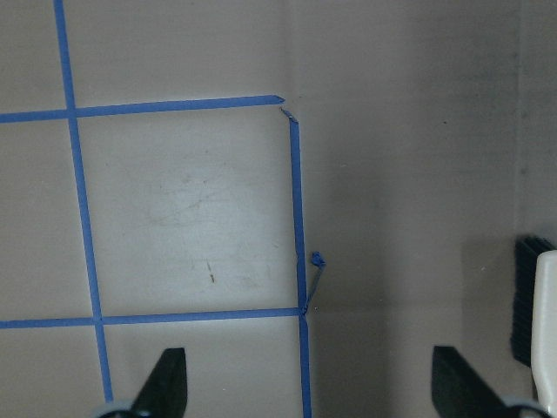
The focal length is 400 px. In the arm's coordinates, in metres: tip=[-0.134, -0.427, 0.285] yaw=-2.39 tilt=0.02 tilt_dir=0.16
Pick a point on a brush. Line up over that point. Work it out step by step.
Brush: pixel (535, 305)
Spot straight below the gripper: (298, 235)
Offset right in the image ≈ 0.235 m
Offset up in the image ≈ -0.068 m
Image right, in the arm's axes = (cos(yaw), sin(yaw)) = (cos(-2.39), sin(-2.39)) = (-0.731, -0.683)
Image up, in the arm's axes = (-sin(yaw), cos(yaw)) = (0.683, -0.731)
Move = offset right × image right + offset up × image up = 0.235 × (-0.731, -0.683) + (-0.068) × (0.683, -0.731) = (-0.218, -0.111) m
Goal = tip + move = (-0.134, -0.427) + (-0.218, -0.111) = (-0.352, -0.538) m
Distance to move = √((-0.218)² + (-0.111)²) = 0.245 m
Lined up already (within 0.02 m)? 0.245 ≥ 0.02, so no
